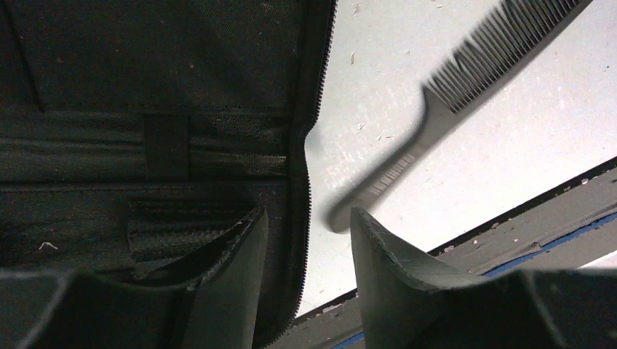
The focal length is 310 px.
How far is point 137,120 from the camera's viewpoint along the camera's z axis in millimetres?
124

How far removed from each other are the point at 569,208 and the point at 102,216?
302 mm

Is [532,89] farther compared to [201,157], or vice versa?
[532,89]

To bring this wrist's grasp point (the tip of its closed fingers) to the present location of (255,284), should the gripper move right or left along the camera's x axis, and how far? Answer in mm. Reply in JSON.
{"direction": "left", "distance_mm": 19}

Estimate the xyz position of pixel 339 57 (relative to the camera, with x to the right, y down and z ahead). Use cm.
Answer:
(1.2, -5.0, 13.3)

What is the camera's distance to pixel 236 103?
0.423ft

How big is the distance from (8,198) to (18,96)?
0.145ft

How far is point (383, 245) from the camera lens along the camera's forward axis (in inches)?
3.72

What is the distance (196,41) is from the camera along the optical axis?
112mm

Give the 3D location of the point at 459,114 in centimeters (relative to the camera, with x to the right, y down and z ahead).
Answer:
(7.8, -3.2, 16.4)

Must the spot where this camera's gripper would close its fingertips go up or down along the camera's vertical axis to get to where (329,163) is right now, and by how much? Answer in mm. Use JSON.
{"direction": "up", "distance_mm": 25}

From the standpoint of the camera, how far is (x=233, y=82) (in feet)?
0.406

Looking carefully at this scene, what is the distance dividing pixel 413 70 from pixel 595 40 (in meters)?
0.097

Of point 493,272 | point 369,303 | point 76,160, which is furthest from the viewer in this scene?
point 493,272

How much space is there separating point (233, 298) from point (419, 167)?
0.132m

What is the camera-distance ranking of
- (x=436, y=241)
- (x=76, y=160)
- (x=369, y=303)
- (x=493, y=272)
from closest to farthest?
(x=369, y=303) → (x=76, y=160) → (x=436, y=241) → (x=493, y=272)

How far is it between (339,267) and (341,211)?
0.054 m

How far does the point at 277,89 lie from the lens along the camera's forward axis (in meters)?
0.129

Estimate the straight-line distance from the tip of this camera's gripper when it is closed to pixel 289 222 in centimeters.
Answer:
1.2

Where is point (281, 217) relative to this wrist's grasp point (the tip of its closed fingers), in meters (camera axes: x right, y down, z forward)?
(-0.013, 0.002, 0.007)

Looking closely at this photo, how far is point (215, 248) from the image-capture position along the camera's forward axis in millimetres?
94

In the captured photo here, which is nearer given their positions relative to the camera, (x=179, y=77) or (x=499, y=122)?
(x=179, y=77)

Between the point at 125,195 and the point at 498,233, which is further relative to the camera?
the point at 498,233

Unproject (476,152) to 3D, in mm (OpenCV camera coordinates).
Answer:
(97, -13, 183)

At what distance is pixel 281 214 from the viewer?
6.13 inches

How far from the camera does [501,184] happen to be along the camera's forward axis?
204 mm

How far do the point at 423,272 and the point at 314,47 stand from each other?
0.291ft
